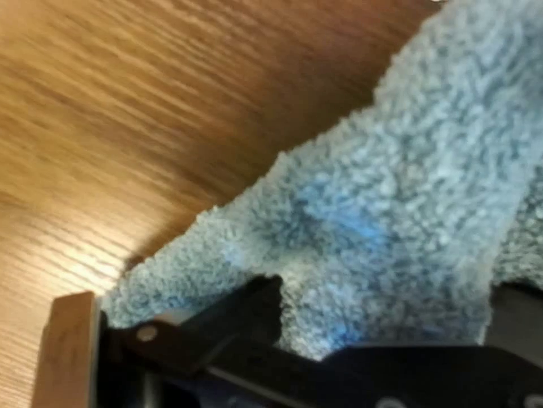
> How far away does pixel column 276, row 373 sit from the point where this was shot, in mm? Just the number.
79
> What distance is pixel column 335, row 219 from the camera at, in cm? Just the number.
11.0
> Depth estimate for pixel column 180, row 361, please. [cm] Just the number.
8.6
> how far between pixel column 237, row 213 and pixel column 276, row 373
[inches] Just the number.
2.0
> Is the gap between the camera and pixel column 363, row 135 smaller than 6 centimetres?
no
